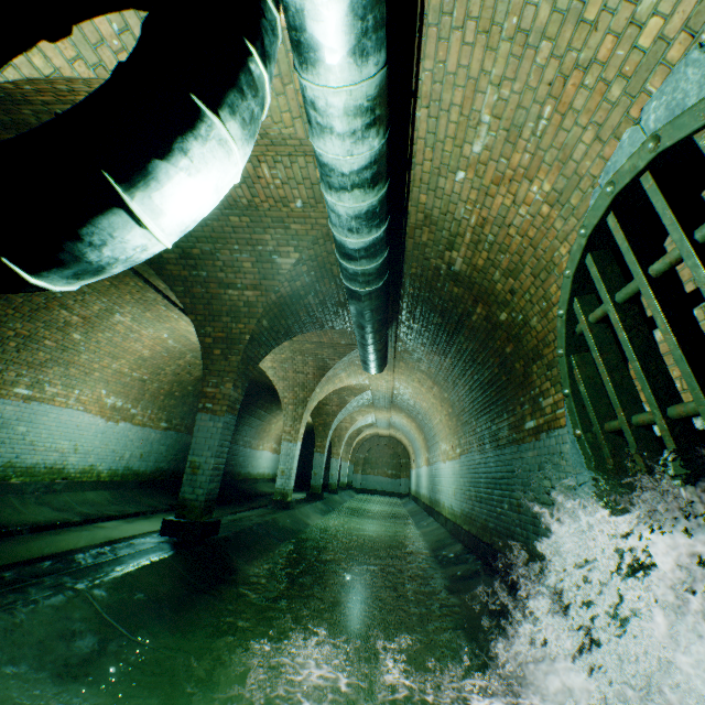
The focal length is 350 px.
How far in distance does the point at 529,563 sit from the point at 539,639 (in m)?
1.34

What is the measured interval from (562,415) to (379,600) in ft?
11.7

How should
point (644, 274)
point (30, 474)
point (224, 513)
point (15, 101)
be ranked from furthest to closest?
point (224, 513) → point (30, 474) → point (15, 101) → point (644, 274)

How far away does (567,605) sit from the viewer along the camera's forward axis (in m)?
3.32

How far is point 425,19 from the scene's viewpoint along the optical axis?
2.60 meters

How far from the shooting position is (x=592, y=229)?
2180mm

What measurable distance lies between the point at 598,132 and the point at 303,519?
999 centimetres

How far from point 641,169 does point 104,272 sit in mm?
2671

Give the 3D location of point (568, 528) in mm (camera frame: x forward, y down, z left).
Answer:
(3594, 1791, -2207)

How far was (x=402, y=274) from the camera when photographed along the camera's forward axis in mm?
5887

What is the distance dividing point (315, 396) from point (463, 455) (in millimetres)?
4624

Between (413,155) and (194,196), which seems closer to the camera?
(194,196)

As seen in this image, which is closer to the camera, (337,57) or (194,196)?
(194,196)

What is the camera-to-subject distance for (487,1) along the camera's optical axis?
2375 millimetres

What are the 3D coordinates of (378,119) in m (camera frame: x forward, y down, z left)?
(2.48, -1.64, -0.18)

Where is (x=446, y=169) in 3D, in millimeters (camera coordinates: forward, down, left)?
(3695, -1923, -987)

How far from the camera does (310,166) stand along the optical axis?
3.99 m

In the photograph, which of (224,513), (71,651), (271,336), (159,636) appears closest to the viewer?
(71,651)

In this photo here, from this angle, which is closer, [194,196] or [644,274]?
[194,196]

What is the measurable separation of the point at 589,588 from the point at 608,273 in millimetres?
2829

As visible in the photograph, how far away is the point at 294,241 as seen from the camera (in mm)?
5098

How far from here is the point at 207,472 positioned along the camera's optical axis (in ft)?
18.0

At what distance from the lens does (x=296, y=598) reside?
4668 mm
